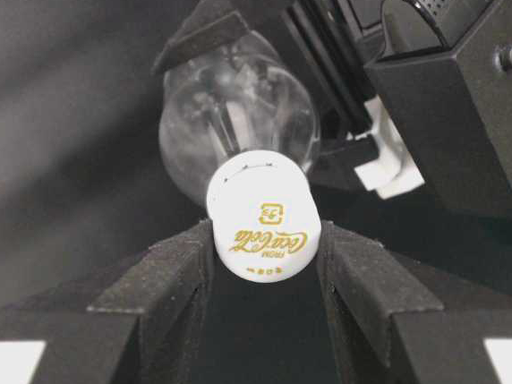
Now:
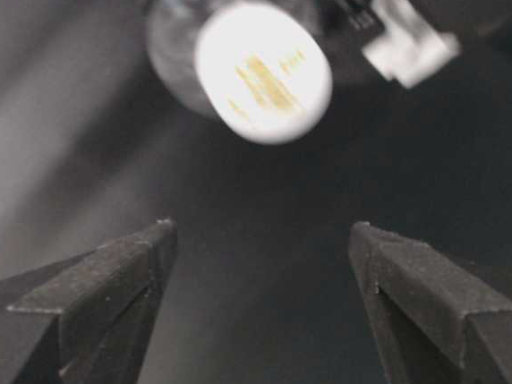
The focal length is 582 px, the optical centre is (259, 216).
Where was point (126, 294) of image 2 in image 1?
on the gripper
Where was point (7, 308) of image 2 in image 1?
on the gripper
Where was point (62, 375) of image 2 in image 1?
on the gripper
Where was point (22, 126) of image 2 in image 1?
[13, 133]
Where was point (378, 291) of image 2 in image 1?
on the gripper
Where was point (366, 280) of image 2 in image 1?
on the gripper
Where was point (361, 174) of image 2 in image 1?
hidden
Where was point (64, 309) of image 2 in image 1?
on the gripper
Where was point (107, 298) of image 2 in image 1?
on the gripper
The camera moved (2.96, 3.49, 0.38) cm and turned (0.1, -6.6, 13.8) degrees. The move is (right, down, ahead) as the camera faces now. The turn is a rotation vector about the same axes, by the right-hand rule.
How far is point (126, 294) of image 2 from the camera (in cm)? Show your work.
Match in image 1: it moves with the camera, so can't triangulate
Depth ≈ 11.3 cm
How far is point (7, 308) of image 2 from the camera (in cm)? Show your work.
Match in image 1: it moves with the camera, so can't triangulate
Depth ≈ 9.0 cm
